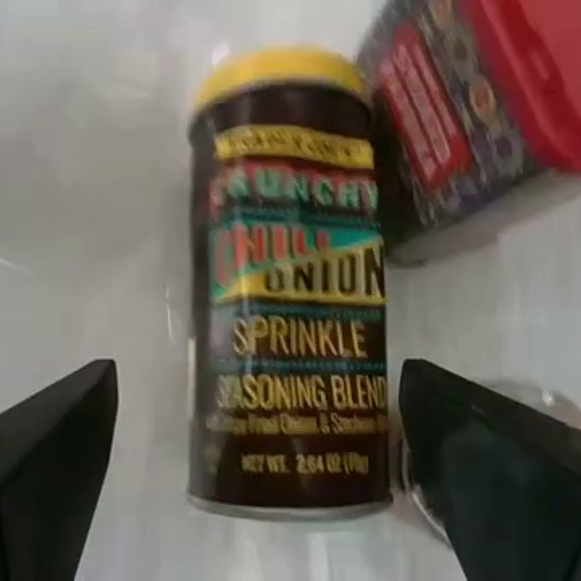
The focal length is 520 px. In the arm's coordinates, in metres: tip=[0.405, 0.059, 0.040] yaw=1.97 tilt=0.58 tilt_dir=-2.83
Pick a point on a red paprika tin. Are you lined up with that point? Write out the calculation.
Red paprika tin: pixel (512, 112)
Spot straight below the gripper: (264, 385)
Offset right in the image ≈ 0.043 m
Offset up in the image ≈ 0.049 m
Image right, in the arm's axes = (cos(yaw), sin(yaw)) = (cos(1.97), sin(1.97)) = (-0.389, 0.921)
Image up, in the arm's axes = (-sin(yaw), cos(yaw)) = (-0.921, -0.389)
Move = offset right · image right + offset up · image up = 0.043 · (-0.389, 0.921) + 0.049 · (-0.921, -0.389) = (-0.062, 0.021) m
Target = tip + move = (0.405, 0.059) + (-0.062, 0.021) = (0.343, 0.080) m
Length of the move = √((-0.062)² + 0.021²) = 0.065 m
Lined up (within 0.02 m)? 0.065 ≥ 0.02, so no
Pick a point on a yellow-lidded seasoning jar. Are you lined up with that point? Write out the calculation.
Yellow-lidded seasoning jar: pixel (291, 283)
Spot straight below the gripper: (264, 385)
Offset right in the image ≈ 0.006 m
Offset up in the image ≈ 0.021 m
Image right, in the arm's axes = (cos(yaw), sin(yaw)) = (cos(1.97), sin(1.97)) = (-0.389, 0.921)
Image up, in the arm's axes = (-sin(yaw), cos(yaw)) = (-0.921, -0.389)
Move = offset right · image right + offset up · image up = 0.006 · (-0.389, 0.921) + 0.021 · (-0.921, -0.389) = (-0.022, -0.003) m
Target = tip + move = (0.405, 0.059) + (-0.022, -0.003) = (0.383, 0.056) m
Length of the move = √((-0.022)² + (-0.003)²) = 0.022 m
Lined up (within 0.02 m)? 0.022 ≥ 0.02, so no
